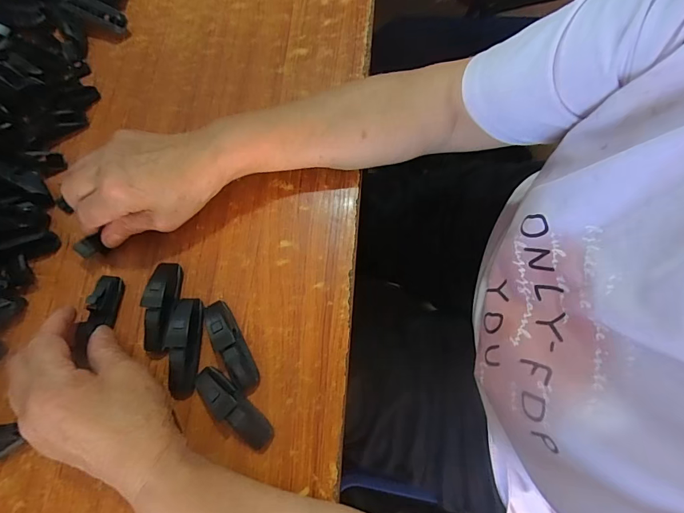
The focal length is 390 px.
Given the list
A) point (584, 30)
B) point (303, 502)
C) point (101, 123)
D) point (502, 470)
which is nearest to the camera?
point (584, 30)

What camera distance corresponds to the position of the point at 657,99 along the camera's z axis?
0.210 m

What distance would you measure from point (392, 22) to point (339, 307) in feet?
2.156

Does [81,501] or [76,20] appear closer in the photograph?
[81,501]

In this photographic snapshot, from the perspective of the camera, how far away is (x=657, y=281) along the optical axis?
195 millimetres

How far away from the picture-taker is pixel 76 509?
29.5 cm

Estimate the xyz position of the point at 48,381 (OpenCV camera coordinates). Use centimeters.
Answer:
(-18.6, 7.9, 24.6)

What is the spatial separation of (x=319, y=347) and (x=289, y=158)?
0.162 m

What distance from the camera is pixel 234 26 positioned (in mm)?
424

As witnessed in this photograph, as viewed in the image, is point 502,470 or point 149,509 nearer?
point 149,509

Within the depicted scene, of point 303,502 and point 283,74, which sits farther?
point 283,74

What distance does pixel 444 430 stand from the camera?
0.382 meters

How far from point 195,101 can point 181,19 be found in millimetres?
110

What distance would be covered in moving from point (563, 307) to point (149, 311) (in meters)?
0.311

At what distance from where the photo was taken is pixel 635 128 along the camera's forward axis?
0.751 ft

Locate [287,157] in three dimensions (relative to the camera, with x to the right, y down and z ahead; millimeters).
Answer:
(-46, -84, 333)

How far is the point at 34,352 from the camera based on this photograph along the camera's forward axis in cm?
26.1

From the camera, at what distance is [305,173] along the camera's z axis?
0.362 m

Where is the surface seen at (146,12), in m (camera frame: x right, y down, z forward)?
(-0.219, -0.272, 0.435)

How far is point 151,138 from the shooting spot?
32.2 centimetres

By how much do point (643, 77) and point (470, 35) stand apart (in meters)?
0.729

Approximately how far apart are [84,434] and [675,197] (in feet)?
1.189

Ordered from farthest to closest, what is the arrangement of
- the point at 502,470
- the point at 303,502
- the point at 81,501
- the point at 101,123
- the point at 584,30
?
the point at 101,123 → the point at 502,470 → the point at 81,501 → the point at 303,502 → the point at 584,30
